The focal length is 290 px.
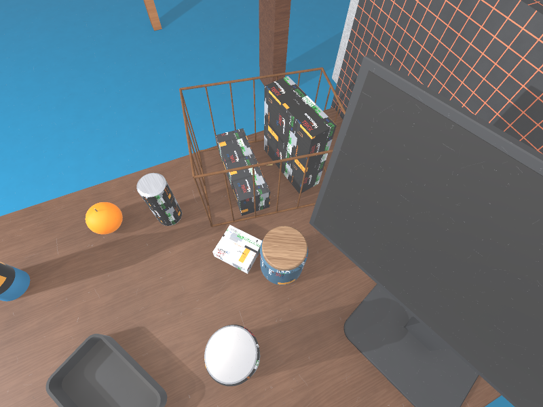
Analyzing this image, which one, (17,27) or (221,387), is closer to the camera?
(221,387)

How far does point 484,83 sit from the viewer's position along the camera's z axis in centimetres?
43.5

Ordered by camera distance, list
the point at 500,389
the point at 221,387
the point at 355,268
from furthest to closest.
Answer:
1. the point at 355,268
2. the point at 221,387
3. the point at 500,389

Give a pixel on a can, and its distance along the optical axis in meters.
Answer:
[159,199], 0.549 meters

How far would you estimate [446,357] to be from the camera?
0.529 m

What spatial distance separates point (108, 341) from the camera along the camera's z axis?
0.504 m

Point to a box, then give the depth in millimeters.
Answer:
(296, 132), 564 millimeters

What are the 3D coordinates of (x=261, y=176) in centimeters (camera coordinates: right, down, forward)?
(-2.1, -5.9, 63.4)

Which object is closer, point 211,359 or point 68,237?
point 211,359

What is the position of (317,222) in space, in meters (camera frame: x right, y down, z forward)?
(0.081, 0.033, 0.524)

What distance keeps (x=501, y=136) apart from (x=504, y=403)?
4.216 ft

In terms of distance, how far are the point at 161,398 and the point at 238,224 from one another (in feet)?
1.111

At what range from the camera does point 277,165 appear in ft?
2.401

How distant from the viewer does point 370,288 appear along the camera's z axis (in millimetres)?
594

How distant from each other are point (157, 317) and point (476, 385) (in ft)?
1.922

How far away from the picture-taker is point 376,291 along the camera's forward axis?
58.2cm

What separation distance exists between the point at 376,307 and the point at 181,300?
376 millimetres

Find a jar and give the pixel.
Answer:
(232, 355)

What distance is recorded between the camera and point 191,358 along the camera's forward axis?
525mm

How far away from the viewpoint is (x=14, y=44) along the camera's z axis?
1.909 m
